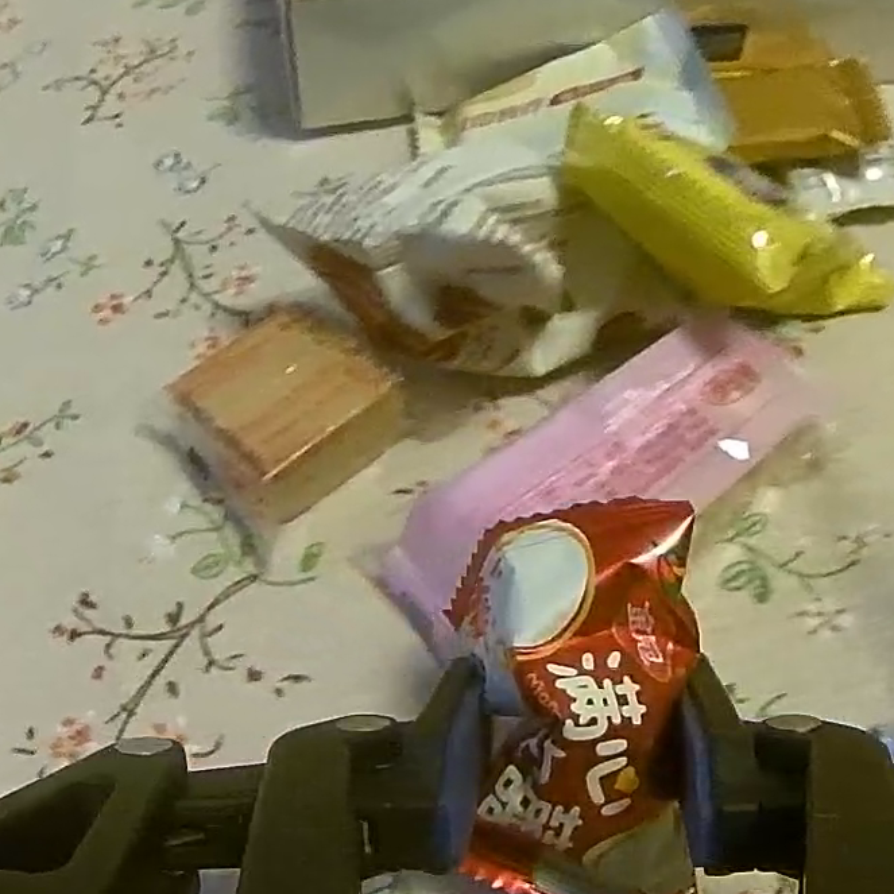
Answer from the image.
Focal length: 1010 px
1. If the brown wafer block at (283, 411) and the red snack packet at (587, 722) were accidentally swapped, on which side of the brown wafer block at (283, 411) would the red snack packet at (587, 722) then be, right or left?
left
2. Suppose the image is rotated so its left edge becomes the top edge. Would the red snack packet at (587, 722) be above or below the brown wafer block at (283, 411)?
below
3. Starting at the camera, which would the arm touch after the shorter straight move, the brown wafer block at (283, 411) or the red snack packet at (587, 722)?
the red snack packet
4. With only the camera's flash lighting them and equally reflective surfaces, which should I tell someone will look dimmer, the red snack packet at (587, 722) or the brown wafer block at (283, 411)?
the brown wafer block
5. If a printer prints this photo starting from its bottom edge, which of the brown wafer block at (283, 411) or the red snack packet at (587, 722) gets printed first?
the red snack packet
